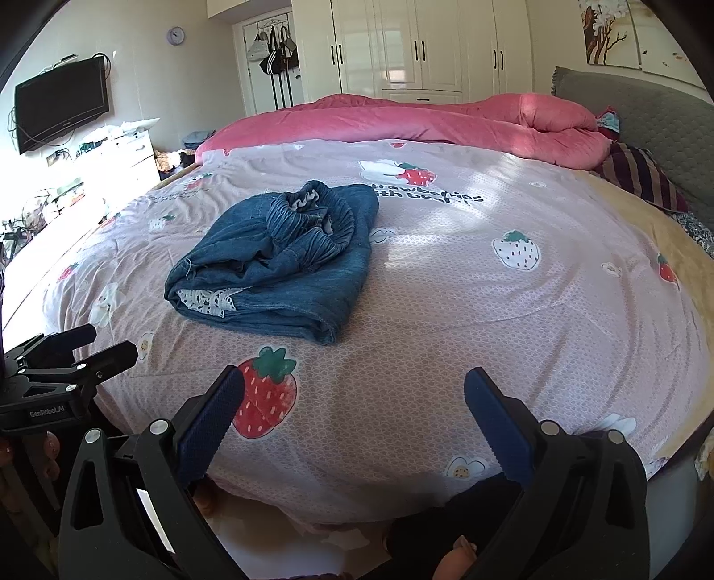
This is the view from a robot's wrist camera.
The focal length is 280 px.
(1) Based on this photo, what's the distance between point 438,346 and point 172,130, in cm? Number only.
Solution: 275.1
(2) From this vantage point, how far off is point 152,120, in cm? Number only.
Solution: 113.3
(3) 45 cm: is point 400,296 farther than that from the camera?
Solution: no
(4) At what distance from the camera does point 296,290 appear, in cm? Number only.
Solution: 19.8
